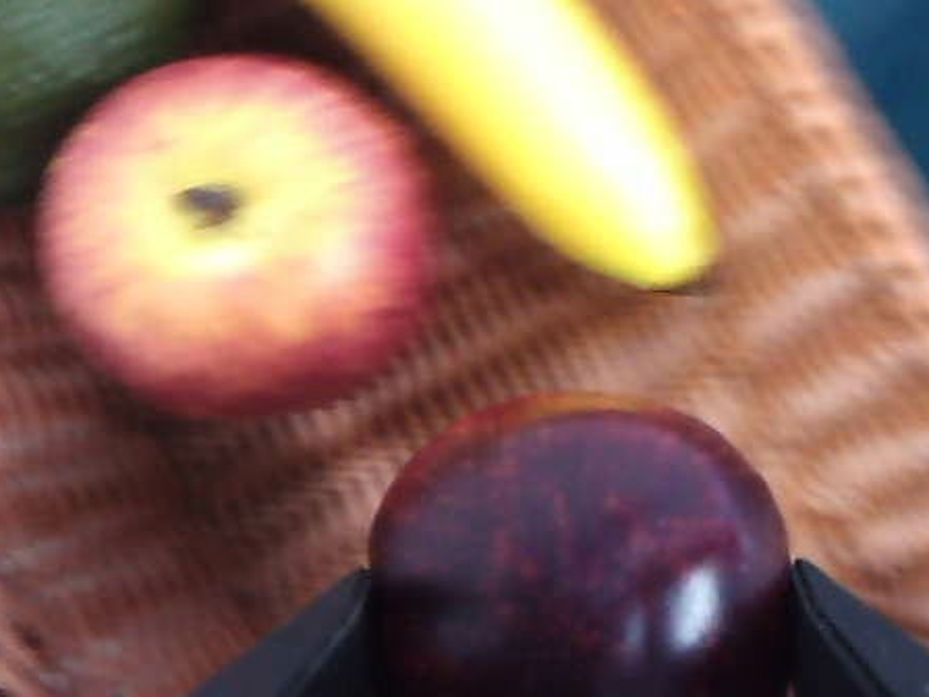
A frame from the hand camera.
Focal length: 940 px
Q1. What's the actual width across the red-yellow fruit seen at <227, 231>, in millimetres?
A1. around 69mm

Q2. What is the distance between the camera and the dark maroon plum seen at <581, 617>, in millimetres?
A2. around 100mm

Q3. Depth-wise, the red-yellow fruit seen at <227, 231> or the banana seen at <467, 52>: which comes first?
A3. the red-yellow fruit

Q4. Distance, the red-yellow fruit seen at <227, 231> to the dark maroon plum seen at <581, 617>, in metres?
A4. around 0.098m

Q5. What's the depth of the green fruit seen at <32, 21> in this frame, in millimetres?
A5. around 179mm

